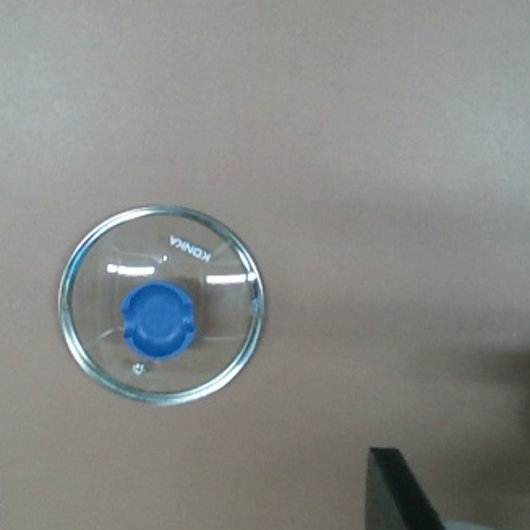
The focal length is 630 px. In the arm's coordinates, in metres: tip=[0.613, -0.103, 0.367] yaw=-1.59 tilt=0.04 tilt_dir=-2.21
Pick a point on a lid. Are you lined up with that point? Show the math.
Lid: pixel (161, 292)
Where the gripper would land: (197, 272)
Offset right in the picture ≈ -0.028 m
Offset up in the picture ≈ -0.008 m
Picture right, in the arm's axes = (cos(yaw), sin(yaw)) = (cos(-1.59), sin(-1.59)) = (-0.019, -1.000)
Picture up, in the arm's axes = (-sin(yaw), cos(yaw)) = (1.000, -0.019)
Move = offset right × picture right + offset up × picture up = -0.028 × (-0.019, -1.000) + (-0.008) × (1.000, -0.019) = (-0.007, 0.028) m
Goal = tip + move = (0.613, -0.103) + (-0.007, 0.028) = (0.606, -0.075) m
Distance to move = √((-0.007)² + 0.028²) = 0.029 m
Lined up (within 0.02 m)? 0.029 ≥ 0.02, so no
